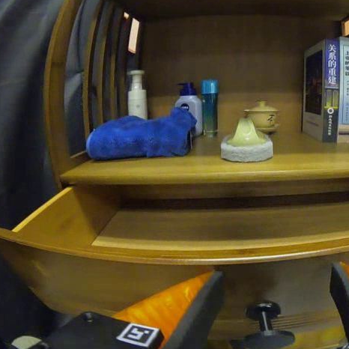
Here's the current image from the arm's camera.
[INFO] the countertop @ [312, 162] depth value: 28.9 centimeters
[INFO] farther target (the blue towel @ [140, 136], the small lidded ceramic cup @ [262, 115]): The small lidded ceramic cup
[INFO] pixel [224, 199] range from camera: 46.8 centimeters
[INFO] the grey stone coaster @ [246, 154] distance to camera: 31.7 centimeters
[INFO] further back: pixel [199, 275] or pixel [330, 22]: Pixel [330, 22]
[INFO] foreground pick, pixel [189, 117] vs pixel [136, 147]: Pixel [136, 147]
